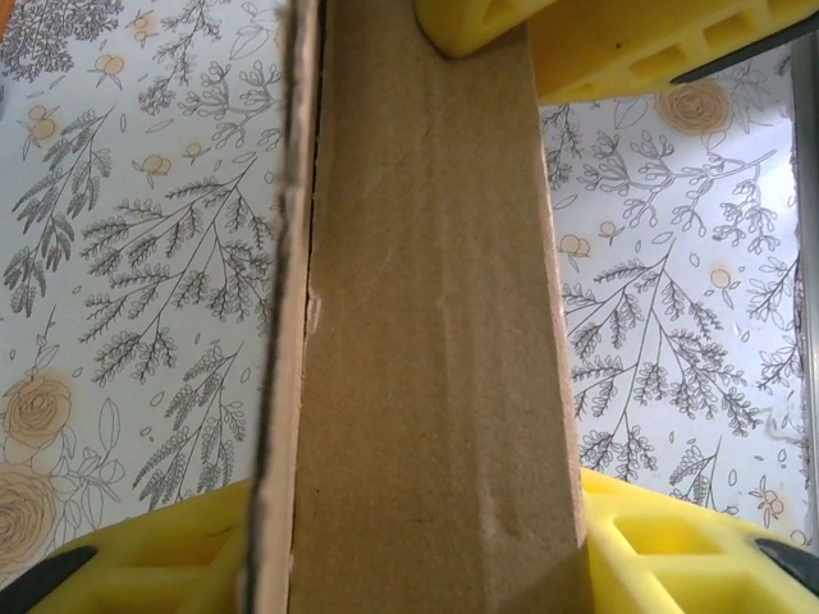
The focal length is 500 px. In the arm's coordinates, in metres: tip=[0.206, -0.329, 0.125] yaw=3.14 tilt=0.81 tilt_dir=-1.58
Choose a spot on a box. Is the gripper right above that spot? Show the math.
Box: pixel (416, 489)
Where the gripper would land: (423, 490)
Gap right in the image ≈ -0.001 m
Gap up in the image ≈ 0.000 m
Image right, in the arm's axes = (cos(yaw), sin(yaw)) = (cos(3.14), sin(3.14)) = (-1.000, 0.002)
Image up, in the arm's axes = (-sin(yaw), cos(yaw)) = (-0.002, -1.000)
Move = gap right × image right + gap up × image up = -0.001 × (-1.000, 0.002) + 0.000 × (-0.002, -1.000) = (0.001, 0.000) m
Target = tip + move = (0.206, -0.329) + (0.001, 0.000) = (0.207, -0.329) m
Distance to move = √(0.001² + 0.000²) = 0.001 m
Lined up (within 0.02 m)? 0.001 < 0.02, so yes
